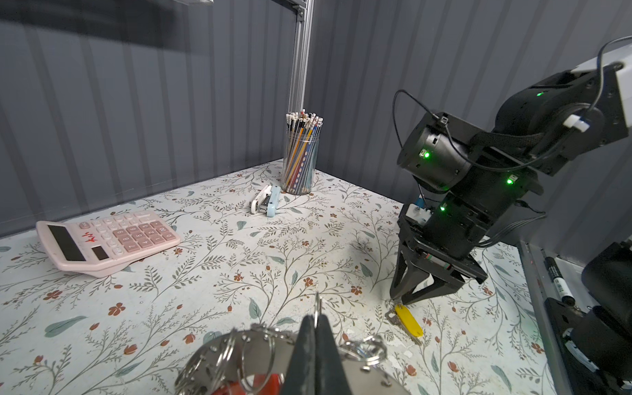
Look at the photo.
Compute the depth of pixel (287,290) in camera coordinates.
34.2 cm.

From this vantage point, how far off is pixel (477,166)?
22.8 cm.

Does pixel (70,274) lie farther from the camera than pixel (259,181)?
No.

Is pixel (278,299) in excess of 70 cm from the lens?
No.

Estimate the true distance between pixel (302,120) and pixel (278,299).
36.1 cm.

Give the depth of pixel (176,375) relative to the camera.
23.0 cm.

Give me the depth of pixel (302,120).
53.0 cm.

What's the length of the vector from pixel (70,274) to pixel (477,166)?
50.7 cm.

